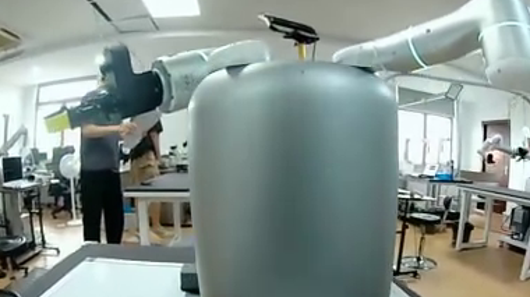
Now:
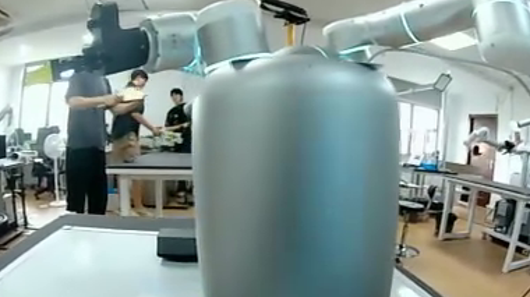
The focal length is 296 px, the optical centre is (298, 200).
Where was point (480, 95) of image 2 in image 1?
[492, 101]
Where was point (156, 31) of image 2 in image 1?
[169, 73]
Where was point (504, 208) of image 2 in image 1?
[520, 215]
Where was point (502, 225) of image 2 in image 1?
[519, 232]
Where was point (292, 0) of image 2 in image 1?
[300, 20]
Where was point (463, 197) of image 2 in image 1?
[479, 205]
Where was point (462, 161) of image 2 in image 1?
[477, 169]
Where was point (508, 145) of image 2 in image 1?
[521, 152]
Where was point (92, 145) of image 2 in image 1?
[107, 168]
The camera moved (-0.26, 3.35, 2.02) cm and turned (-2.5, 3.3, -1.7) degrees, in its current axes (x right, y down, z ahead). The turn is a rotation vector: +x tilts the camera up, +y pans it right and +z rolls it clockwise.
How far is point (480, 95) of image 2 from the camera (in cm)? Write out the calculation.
In image 1: (492, 101)
Lens distortion: too large to triangulate
Estimated depth ≈ 493.0 cm
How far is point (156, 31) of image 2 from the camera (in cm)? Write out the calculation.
In image 1: (169, 73)
Lens distortion: too large to triangulate
Estimated depth ≈ 34.9 cm
